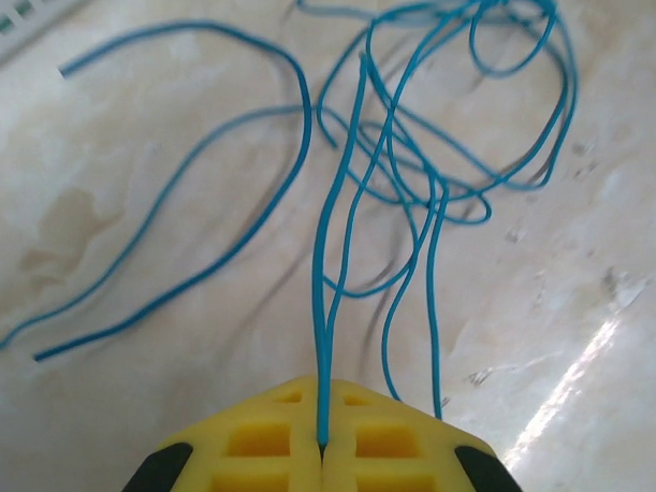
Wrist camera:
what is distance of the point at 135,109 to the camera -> The point at 135,109 sits about 17.8 cm away.
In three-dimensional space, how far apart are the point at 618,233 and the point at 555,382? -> Just about 6.1 cm.
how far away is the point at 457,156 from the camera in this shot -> 16.8 cm.
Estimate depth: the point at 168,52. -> 18.4 cm, roughly.
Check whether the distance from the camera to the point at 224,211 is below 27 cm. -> yep
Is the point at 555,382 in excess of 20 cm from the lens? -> nope
